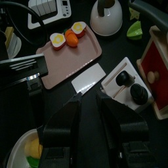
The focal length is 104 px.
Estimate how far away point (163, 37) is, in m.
0.229
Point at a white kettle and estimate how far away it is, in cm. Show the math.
Pixel: (109, 16)
Opposite edges: (90, 18), (122, 18)
Apparent span = 122 − 90 = 32 px
True span ≈ 11.5 cm
Depth = focal length × true span ÷ apparent span = 104 × 11.5 ÷ 32 = 37.4 cm
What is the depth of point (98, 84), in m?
0.328
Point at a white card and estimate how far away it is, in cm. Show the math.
Pixel: (89, 79)
Opposite edges: (75, 89), (101, 68)
Apparent span = √((101 − 75)² + (89 − 68)²) = 33 px
True span ≈ 10.3 cm
Depth = focal length × true span ÷ apparent span = 104 × 10.3 ÷ 33 = 32.5 cm
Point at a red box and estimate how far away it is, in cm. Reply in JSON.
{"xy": [154, 72], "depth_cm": 26.3}
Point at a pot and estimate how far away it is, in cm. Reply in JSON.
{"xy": [19, 152], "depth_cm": 24.5}
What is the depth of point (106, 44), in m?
0.384
